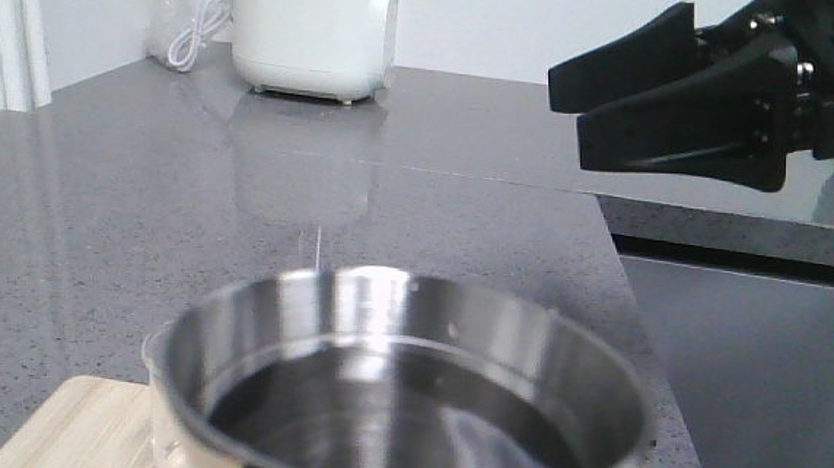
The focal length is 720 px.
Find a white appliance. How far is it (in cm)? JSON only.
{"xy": [306, 45], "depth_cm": 89.4}
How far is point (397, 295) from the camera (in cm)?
11.6
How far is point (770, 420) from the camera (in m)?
0.821
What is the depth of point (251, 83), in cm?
95.1
